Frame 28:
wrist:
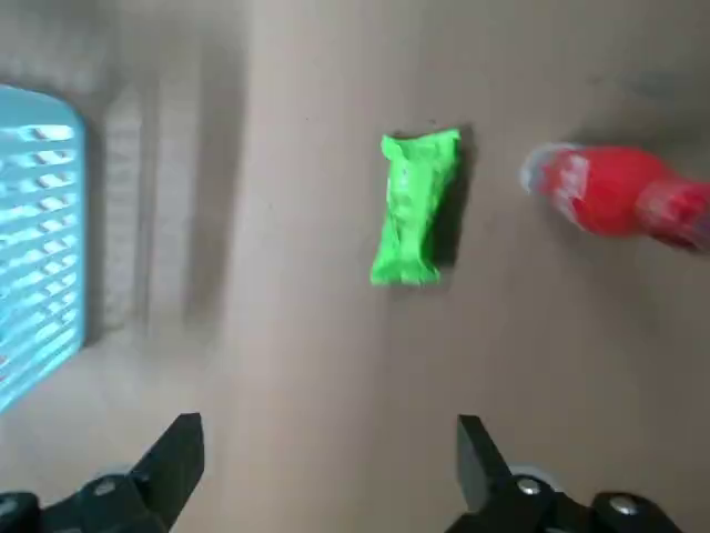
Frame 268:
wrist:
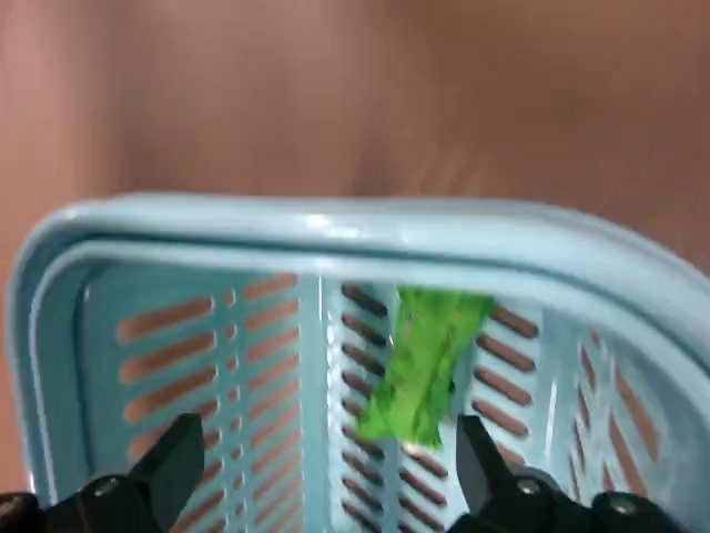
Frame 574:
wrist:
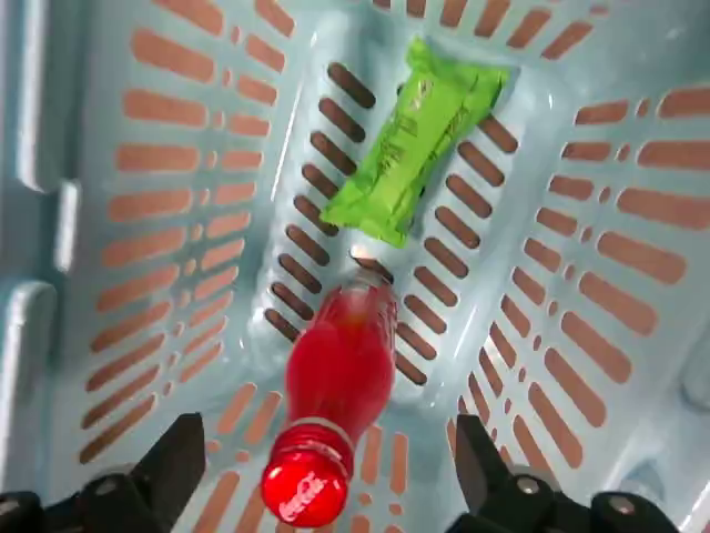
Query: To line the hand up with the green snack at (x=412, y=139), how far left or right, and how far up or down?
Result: Move 3.9cm right and 11.5cm up.
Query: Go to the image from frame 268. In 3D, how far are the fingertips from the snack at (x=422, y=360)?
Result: roughly 10.5cm
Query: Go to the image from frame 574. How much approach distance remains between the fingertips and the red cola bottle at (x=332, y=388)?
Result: Estimated 1.7cm.
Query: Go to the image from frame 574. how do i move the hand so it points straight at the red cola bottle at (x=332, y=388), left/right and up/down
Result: Shift 0.1cm left and 0.4cm up.
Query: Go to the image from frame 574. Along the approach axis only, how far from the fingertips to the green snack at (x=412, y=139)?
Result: Roughly 9.3cm.
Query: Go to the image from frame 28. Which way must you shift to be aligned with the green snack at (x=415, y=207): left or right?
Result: Right, I think.
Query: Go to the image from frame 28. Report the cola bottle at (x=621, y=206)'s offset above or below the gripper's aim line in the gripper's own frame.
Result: Nudge it 7.9cm up.
